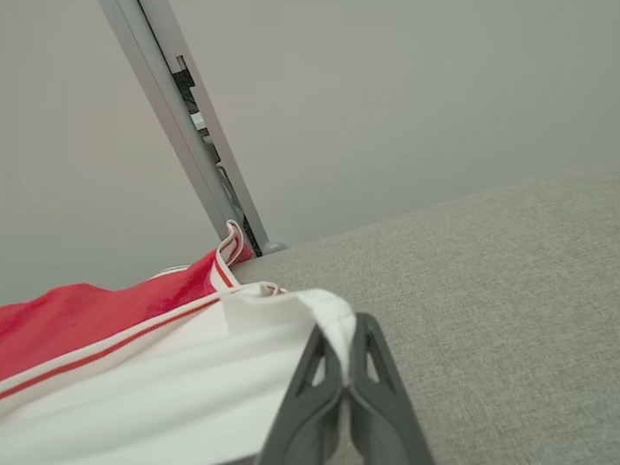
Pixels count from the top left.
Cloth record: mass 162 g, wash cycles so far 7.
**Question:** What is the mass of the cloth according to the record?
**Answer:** 162 g

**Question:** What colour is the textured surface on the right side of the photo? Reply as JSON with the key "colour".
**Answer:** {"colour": "grey"}

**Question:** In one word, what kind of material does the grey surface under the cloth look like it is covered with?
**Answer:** Fabric

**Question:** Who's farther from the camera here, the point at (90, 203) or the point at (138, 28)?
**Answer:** the point at (90, 203)

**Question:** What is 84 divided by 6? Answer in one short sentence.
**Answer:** 84 divided by 6 is 14.

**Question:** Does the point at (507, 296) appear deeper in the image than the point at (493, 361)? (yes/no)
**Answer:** yes

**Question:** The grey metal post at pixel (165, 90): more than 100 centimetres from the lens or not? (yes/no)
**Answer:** no

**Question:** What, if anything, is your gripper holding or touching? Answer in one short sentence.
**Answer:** My gripper is pinching the edge of a white piece of fabric.

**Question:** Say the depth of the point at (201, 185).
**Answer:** approx. 57.6 centimetres

